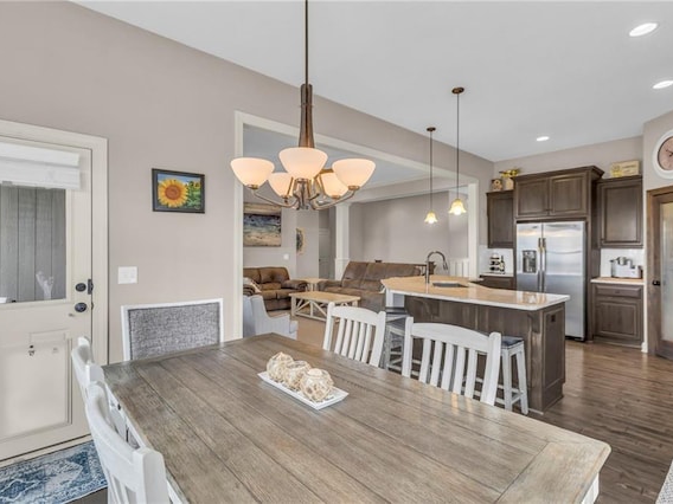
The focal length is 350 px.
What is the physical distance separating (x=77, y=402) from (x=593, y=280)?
603 centimetres

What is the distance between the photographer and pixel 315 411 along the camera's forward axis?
1.22 m

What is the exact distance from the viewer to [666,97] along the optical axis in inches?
150

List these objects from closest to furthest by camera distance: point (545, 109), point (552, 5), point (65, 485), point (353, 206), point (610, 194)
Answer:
point (65, 485), point (552, 5), point (545, 109), point (610, 194), point (353, 206)

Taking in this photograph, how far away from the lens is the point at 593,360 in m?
4.26

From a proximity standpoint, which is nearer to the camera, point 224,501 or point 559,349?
point 224,501

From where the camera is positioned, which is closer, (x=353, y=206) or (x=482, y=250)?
(x=482, y=250)

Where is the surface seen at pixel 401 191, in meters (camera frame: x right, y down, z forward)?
(1.40, -1.34, 7.79)

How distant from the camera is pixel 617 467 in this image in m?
2.18

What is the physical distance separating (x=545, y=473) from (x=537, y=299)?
7.39ft

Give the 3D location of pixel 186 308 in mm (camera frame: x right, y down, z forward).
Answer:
(-939, 351, 2192)

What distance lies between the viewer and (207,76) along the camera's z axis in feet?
9.35

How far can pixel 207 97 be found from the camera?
2850mm

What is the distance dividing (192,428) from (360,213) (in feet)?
32.7

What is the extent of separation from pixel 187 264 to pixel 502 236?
5273mm

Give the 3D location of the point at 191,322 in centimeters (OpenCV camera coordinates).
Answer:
(-91, 44, 219)

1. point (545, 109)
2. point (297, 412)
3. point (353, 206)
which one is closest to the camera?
point (297, 412)

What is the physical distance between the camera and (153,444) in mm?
990

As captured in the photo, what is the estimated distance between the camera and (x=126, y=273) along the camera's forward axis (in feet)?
8.10

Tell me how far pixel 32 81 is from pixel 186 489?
8.33 feet

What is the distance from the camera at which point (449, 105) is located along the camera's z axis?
390cm

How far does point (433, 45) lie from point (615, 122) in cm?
328
